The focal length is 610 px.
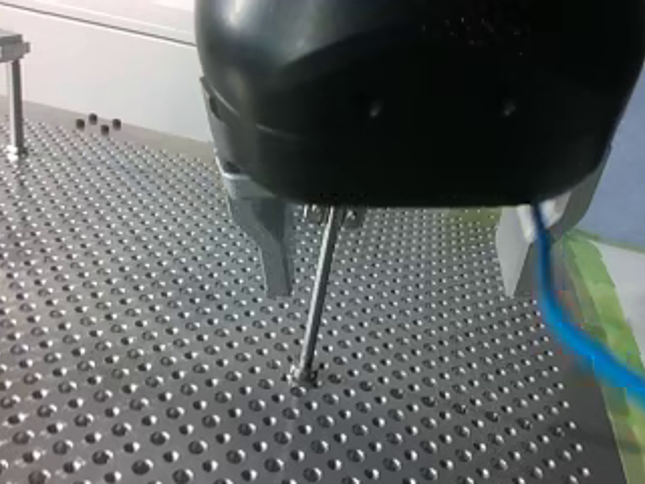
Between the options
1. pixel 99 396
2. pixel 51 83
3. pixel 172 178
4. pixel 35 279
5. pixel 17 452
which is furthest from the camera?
pixel 51 83

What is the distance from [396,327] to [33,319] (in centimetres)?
24.0

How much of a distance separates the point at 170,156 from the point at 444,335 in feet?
1.28

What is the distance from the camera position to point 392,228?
24.09 inches

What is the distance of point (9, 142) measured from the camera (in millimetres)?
643

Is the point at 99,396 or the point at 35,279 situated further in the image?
the point at 35,279

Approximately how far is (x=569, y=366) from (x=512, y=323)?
0.185 feet

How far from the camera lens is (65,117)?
29.30 inches

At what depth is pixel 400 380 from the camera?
1.286ft

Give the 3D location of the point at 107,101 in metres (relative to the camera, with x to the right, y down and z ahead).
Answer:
(-0.420, -0.274, 1.238)

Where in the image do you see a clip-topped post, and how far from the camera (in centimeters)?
(13, 95), 60.1 centimeters

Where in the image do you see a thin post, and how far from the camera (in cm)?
(319, 293), 35.4 cm

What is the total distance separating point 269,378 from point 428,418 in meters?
0.10

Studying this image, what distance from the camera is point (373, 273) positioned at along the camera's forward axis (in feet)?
1.71

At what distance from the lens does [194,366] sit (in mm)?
371

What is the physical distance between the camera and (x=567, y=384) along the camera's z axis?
41.7 centimetres

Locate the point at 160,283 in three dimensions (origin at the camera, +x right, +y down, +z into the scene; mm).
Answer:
(-117, 30, 450)

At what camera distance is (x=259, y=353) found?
397mm

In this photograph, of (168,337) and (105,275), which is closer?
(168,337)
